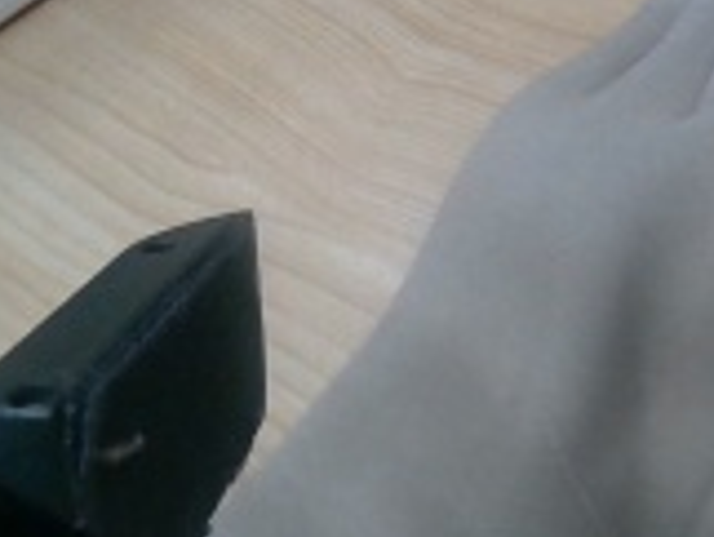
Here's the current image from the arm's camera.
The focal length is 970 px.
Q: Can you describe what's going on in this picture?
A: It's a blurry close-up looking onto a pale surface with a wood-like look. A smooth, soft-looking grey shape fills much of the right side, and a dark, angular piece, likely a gripper finger, comes in from the lower left.
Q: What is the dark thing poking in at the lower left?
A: Probably part of the gripper
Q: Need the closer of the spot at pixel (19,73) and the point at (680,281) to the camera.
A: the point at (680,281)
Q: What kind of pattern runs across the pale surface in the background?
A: Wavy wood grain lines
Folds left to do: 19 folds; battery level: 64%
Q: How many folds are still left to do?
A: 19 folds
